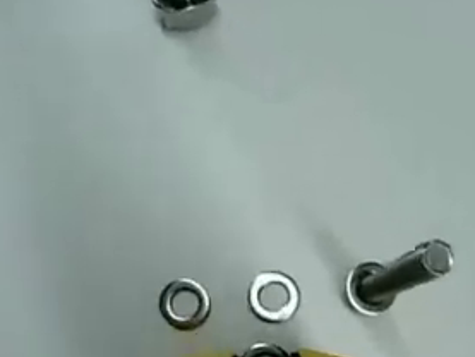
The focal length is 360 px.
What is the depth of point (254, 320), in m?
0.128
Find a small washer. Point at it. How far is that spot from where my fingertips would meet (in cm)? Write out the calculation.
Where the fingertips would meet: pixel (280, 343), depth: about 12.8 cm
Small washer: pixel (182, 285), depth: about 13.3 cm
Forward = object depth - fingertip depth = 13.3 - 12.8 = 0.5 cm
Right of the fingertips: about -3.7 cm
Down from the fingertips: about -2.1 cm
Distance = sqrt(forward^2 + right^2 + down^2) = sqrt(0.5^2 + (-3.7)^2 + (-2.1)^2) = 4.3 cm
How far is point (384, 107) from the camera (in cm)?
16.3
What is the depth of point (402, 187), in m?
0.147
